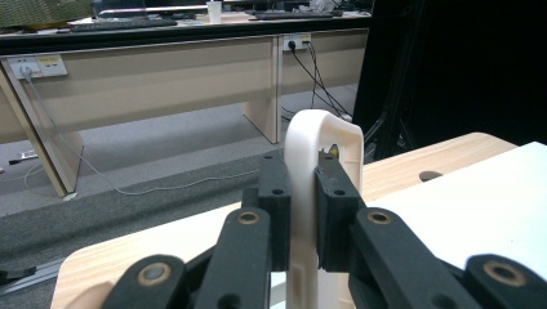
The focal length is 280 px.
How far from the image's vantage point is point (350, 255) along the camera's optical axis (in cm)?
7.8

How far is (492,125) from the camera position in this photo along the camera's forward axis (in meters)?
1.04

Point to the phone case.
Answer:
(320, 148)

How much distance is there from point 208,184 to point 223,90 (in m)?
0.50

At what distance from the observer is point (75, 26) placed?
3.766 feet

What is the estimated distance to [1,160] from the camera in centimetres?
156.7

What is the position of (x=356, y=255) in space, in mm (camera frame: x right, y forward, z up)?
(22, 72, -26)

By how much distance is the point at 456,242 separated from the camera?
0.33 m

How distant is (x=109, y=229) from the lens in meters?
1.20

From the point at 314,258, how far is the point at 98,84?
4.566ft

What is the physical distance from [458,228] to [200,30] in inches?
39.28

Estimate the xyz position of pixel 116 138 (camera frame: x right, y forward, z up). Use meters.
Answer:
(-1.047, 1.863, 0.109)

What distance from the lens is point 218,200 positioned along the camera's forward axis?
1358mm

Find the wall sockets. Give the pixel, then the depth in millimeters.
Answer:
[36,66], 1086 millimeters

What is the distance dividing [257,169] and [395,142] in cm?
75.2

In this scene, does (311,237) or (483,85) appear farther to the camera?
(483,85)

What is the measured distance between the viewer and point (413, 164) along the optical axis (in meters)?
0.50

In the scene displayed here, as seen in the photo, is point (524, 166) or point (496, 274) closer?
point (496, 274)

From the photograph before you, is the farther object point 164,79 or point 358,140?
point 164,79
